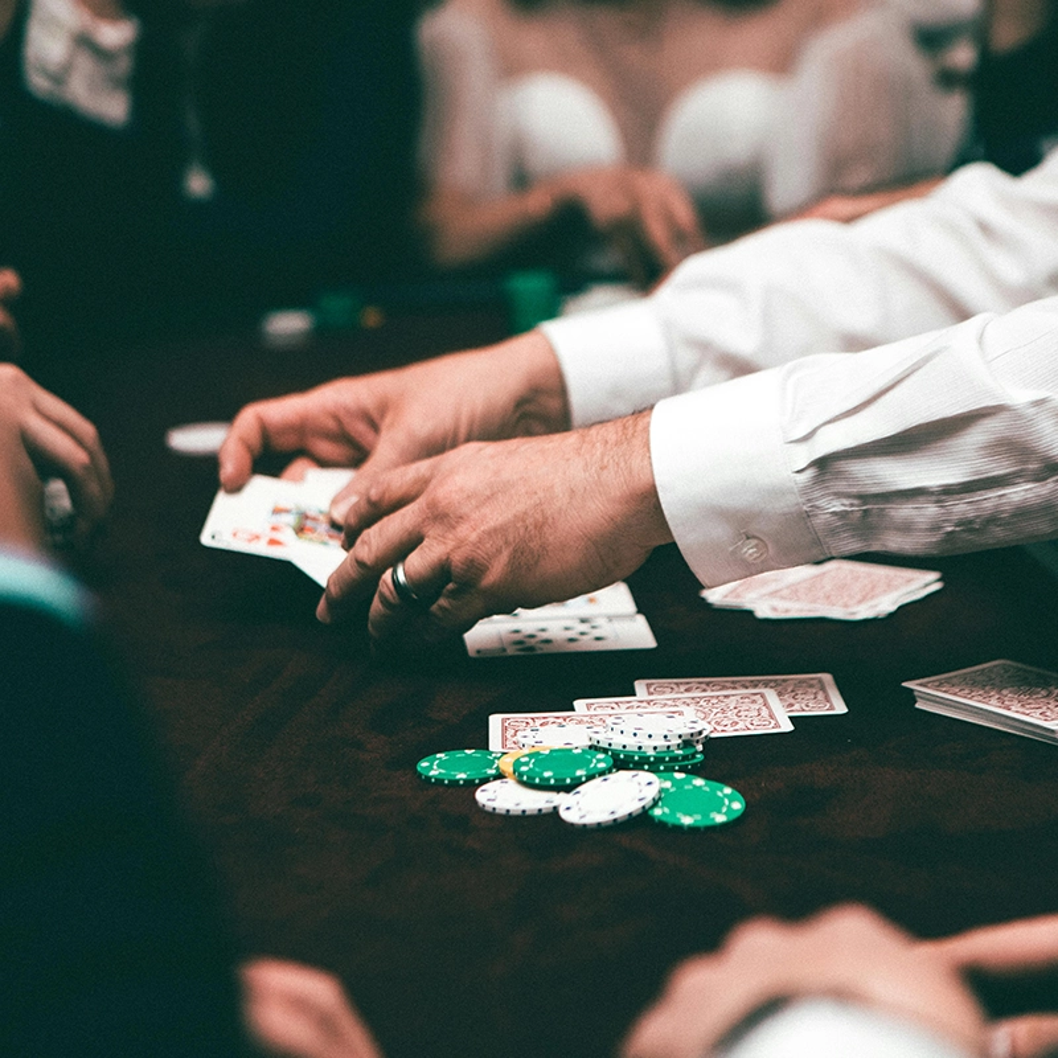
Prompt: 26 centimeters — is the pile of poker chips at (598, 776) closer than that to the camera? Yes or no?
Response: no

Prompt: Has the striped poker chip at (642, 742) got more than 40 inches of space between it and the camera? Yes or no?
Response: no

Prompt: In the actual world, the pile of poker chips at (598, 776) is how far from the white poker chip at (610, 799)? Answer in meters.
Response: 0.023 meters

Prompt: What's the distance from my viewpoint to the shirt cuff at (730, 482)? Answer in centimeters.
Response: 67.0 centimeters

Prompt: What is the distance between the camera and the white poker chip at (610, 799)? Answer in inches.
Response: 21.9 inches

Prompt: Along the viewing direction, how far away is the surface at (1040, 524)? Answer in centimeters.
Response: 65.2 centimeters

